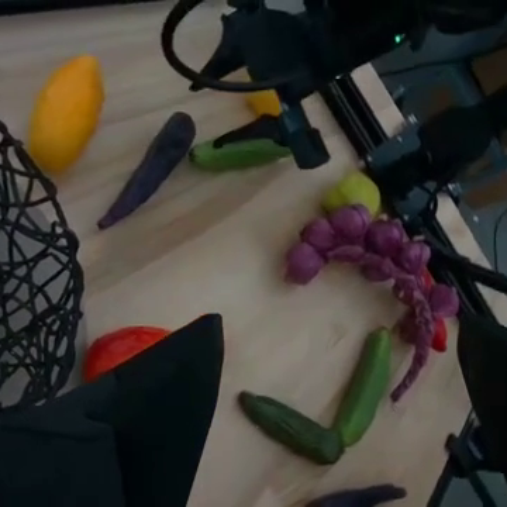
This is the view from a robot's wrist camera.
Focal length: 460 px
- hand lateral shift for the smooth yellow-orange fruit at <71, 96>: Left: 216 mm
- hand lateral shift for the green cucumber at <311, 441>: Left: 3 mm
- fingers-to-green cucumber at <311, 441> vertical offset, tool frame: Down: 291 mm
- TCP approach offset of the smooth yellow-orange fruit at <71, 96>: 324 mm
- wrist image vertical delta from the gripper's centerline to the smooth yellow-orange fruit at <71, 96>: Up: 53 mm
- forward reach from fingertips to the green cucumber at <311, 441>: 289 mm
